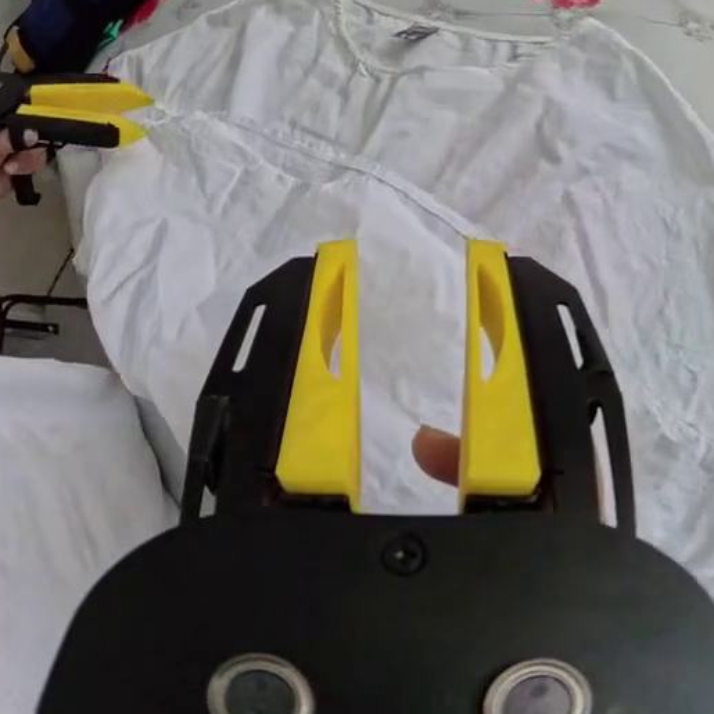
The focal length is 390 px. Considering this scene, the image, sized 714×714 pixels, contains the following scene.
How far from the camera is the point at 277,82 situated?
34.7 centimetres

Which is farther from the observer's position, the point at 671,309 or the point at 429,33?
the point at 429,33

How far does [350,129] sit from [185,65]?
13.16 inches

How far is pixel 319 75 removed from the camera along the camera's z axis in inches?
12.88

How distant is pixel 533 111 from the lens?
0.237m

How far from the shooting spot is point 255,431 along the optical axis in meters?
0.074

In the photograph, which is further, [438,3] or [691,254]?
[438,3]

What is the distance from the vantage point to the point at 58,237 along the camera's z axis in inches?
62.61

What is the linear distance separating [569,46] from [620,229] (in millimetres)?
168

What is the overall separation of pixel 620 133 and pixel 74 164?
2.526 ft

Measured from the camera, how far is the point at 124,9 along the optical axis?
50.0cm

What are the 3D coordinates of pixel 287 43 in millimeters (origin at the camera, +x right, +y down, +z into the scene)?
(-88, -347, 343)

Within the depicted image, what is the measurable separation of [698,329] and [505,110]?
0.741 ft

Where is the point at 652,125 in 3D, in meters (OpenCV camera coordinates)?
(0.228, -0.164, 0.206)

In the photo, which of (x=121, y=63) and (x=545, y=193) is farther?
(x=121, y=63)

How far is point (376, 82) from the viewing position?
0.301 m

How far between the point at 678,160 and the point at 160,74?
26.15 inches

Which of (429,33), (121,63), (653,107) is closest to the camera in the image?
(653,107)

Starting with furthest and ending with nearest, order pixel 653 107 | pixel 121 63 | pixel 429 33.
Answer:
pixel 121 63, pixel 429 33, pixel 653 107

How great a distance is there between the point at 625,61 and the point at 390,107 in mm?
212

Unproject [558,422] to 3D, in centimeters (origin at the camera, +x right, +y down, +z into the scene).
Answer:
(3.7, 1.4, 6.8)

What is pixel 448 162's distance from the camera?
0.273 metres

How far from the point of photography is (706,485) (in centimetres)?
21.0
